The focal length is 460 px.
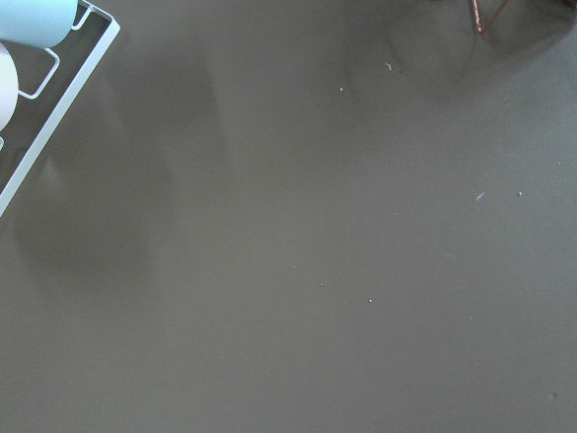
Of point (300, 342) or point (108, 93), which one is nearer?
point (300, 342)

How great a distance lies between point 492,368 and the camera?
36.6 cm

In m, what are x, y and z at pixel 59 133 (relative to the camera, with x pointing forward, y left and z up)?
(0.409, 0.204, 0.074)

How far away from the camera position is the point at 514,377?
1.197ft

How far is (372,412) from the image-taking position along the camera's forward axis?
1.200 feet

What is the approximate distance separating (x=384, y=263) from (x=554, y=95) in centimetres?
20.6

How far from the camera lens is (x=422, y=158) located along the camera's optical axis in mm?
392

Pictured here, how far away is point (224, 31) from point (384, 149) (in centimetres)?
17.8

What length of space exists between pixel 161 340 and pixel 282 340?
0.333 ft

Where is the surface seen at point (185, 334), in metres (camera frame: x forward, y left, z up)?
(0.380, 0.086, -0.099)

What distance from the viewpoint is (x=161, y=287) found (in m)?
0.387

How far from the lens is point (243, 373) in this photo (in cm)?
37.4

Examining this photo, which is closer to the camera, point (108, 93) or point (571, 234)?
point (571, 234)

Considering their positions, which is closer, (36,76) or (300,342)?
(300,342)

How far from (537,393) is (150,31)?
450 mm

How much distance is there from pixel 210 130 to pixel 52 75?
0.153 metres

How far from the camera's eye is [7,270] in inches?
15.53

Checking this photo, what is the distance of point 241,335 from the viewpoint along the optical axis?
0.378 metres

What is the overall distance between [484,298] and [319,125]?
0.199 meters

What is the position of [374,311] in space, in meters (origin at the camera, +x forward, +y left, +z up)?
(0.377, -0.071, -0.078)

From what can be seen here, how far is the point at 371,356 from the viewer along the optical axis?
0.372 meters
